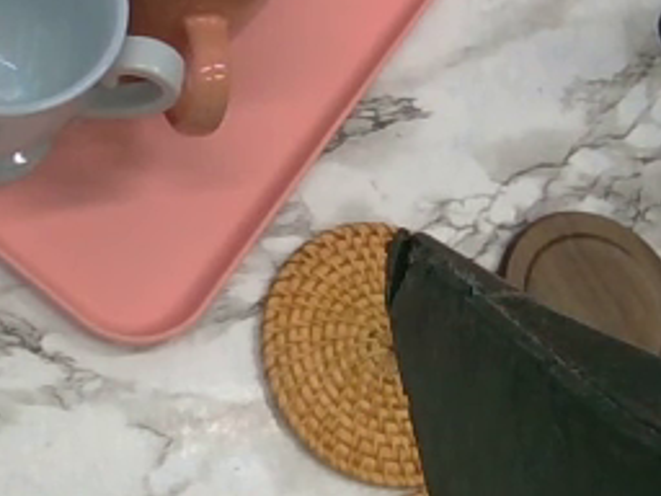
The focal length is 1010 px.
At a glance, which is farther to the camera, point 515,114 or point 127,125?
point 515,114

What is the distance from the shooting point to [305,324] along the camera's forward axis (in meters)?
0.42

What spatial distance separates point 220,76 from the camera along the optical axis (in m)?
0.35

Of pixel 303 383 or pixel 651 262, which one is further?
pixel 651 262

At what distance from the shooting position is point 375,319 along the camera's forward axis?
1.418 feet

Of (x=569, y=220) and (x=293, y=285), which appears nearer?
(x=293, y=285)

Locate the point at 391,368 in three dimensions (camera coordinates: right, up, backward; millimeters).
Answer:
(23, -47, -428)

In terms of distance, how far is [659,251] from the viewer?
0.50 m

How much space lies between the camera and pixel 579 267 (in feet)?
1.56

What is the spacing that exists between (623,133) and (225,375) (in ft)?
0.78

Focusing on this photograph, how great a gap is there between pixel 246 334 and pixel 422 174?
0.11 metres

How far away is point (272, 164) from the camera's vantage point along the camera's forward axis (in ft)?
1.44

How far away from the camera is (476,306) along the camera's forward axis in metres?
0.12

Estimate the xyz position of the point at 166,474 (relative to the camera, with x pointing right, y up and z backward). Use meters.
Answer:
(-0.062, -0.084, -0.386)

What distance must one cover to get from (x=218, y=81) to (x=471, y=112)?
17.1cm

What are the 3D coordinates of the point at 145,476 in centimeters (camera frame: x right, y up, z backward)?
(-6.9, -8.5, -38.4)

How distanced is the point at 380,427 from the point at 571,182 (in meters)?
0.16

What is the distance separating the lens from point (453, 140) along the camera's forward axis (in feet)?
1.57

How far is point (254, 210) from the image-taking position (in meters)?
0.43

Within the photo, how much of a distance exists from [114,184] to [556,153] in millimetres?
213
